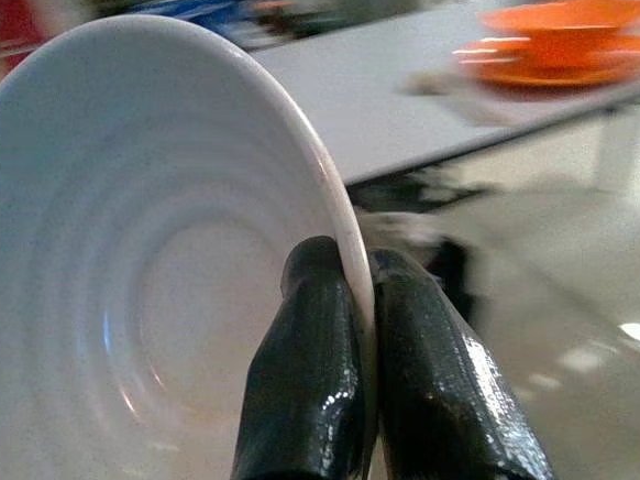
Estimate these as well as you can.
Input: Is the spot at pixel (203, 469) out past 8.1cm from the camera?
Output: yes
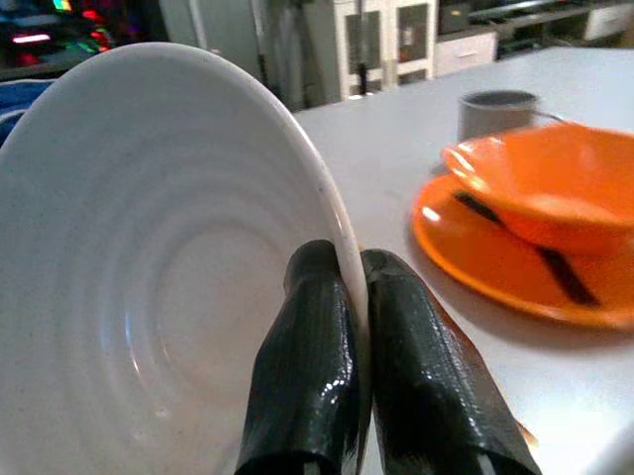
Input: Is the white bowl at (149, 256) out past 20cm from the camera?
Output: no
